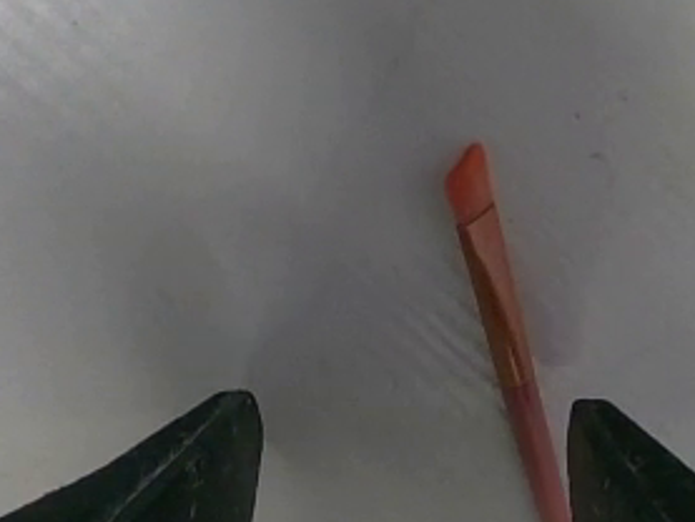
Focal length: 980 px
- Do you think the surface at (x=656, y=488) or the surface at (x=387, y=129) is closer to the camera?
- The surface at (x=656, y=488).
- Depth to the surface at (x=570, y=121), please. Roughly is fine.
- About 13 cm.
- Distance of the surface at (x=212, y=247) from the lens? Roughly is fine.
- About 14 cm.
